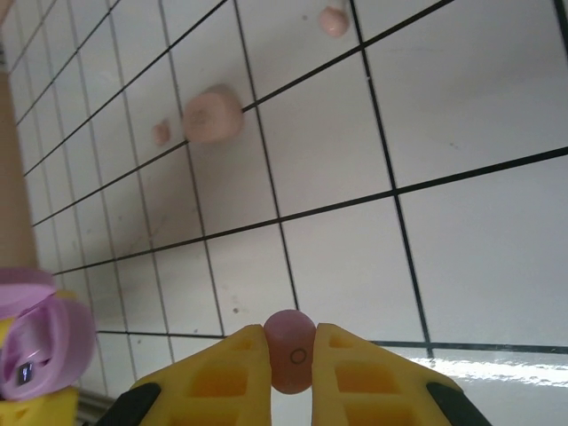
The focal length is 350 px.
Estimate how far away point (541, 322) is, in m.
0.184
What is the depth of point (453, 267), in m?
0.209
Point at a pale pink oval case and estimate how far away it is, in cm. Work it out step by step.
Pixel: (48, 350)
Opposite edges: (47, 273), (47, 392)
Size in pixels = 392 - 273 = 119 px
Physical size: about 4.9 cm
Distance = focal length * physical size / size in pixels = 350 * 4.9 / 119 = 14.4 cm
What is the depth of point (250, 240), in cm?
31.2
